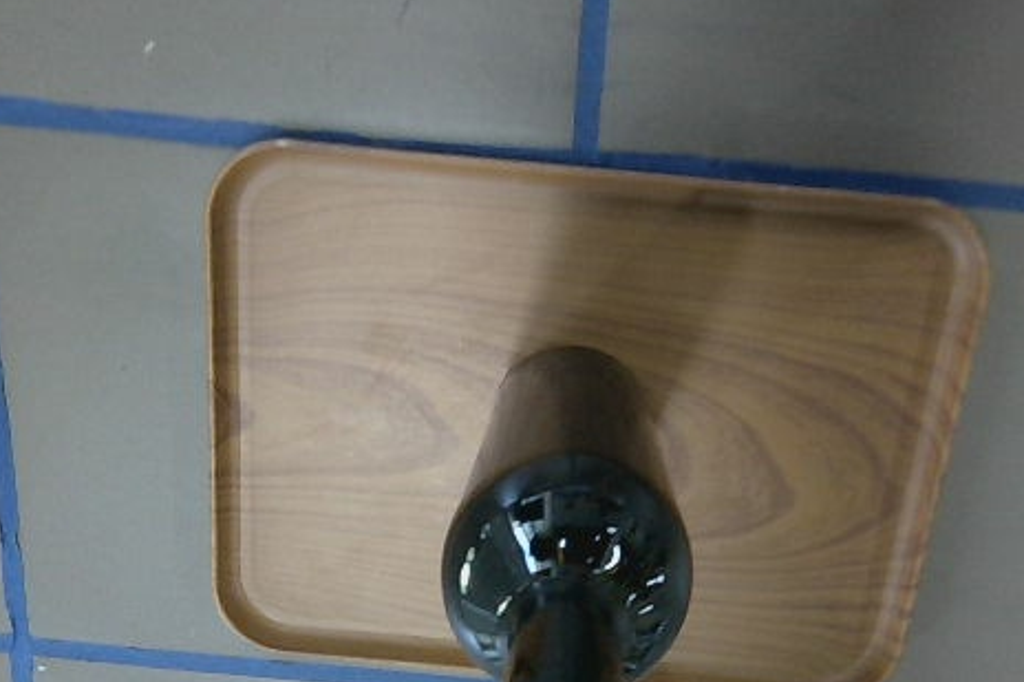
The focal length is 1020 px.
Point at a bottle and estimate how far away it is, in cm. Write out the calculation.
Pixel: (566, 559)
Opposite edges: (442, 567), (672, 637)
Size in the image = √((672 − 442)² + (637 − 567)²) = 240 px
True size ≈ 6.6 cm
Distance = focal length × true size ÷ size in the image = 1020 × 6.6 ÷ 240 = 28.1 cm
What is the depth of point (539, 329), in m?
0.426
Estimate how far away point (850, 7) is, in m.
0.382
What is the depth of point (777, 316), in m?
0.421
